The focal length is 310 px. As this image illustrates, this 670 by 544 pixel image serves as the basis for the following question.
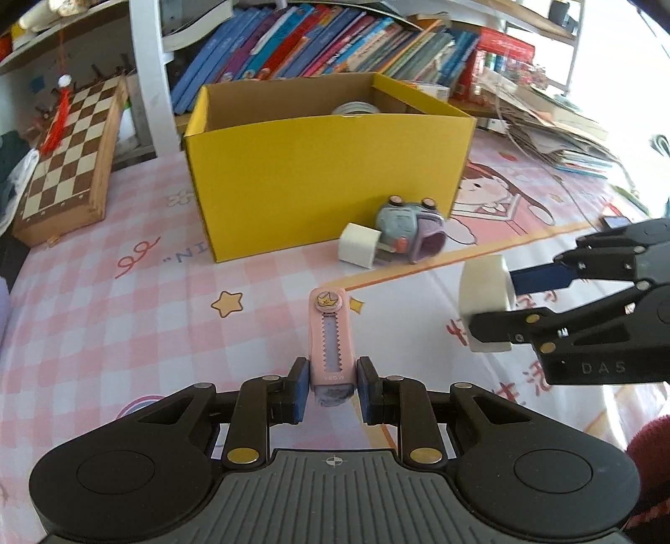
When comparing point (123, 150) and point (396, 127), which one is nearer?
point (396, 127)

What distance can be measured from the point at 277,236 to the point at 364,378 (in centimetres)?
17.6

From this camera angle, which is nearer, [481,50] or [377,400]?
[377,400]

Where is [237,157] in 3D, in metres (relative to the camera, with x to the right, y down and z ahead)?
(-0.068, -0.091, 0.195)

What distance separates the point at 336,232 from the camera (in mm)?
276

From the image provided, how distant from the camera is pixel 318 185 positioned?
0.766ft

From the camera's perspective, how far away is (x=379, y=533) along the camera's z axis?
0.04 metres

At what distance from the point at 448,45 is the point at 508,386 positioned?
2.204 feet

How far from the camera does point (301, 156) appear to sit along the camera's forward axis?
0.21 m

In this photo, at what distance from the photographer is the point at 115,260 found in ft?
0.85

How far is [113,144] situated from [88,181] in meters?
0.10

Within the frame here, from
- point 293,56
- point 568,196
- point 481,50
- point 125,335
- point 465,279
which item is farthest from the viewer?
point 481,50

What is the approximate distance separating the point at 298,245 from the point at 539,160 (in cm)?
54.4

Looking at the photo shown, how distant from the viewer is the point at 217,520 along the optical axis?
4.0 cm

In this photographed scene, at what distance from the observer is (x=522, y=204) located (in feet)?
1.19

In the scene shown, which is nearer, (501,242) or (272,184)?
(272,184)

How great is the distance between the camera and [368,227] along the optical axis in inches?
10.08

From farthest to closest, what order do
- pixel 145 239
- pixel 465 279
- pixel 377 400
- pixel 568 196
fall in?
pixel 568 196
pixel 145 239
pixel 465 279
pixel 377 400

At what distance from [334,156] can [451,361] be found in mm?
171

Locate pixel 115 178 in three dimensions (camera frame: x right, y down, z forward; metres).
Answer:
(-0.344, -0.172, 0.376)

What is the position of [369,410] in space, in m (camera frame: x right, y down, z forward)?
(0.011, 0.040, 0.096)

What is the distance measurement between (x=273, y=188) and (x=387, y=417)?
185 millimetres

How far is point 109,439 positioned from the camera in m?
0.06
